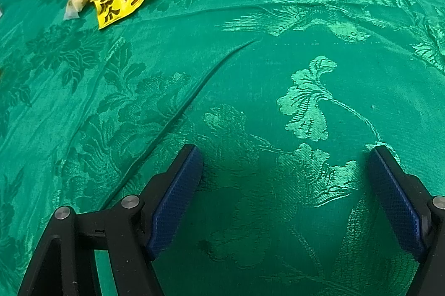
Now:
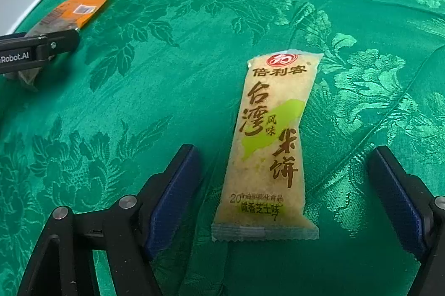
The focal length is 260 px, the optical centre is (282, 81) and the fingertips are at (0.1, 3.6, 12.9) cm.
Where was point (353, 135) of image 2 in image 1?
[122, 166]
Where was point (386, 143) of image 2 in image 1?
[151, 171]
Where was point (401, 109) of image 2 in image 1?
[173, 131]
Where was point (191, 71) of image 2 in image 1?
[36, 126]
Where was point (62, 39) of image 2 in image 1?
out of view
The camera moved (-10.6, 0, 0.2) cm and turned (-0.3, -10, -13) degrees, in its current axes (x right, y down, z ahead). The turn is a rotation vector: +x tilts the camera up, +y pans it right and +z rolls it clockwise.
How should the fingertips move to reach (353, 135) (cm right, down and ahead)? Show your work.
Same point in image 1: (122, 166)
Lens distortion: too large to triangulate
Depth: about 12.6 cm
Right of the camera: about 3.6 cm
Down from the camera: about 2.7 cm
From the fingertips = (right, down, depth) - fingertips = (3.6, 2.7, 12.6) - (0.1, 3.6, 12.9) = (3.5, -0.9, -0.3) cm
Between the fingers? maybe
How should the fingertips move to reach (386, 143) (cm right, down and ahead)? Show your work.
Same point in image 1: (151, 171)
Lens distortion: too large to triangulate
Depth: about 12.2 cm
Right of the camera: about 5.3 cm
Down from the camera: about 3.2 cm
From the fingertips = (right, down, depth) - fingertips = (5.3, 3.2, 12.2) - (0.1, 3.6, 12.9) = (5.2, -0.4, -0.7) cm
Between the fingers? no
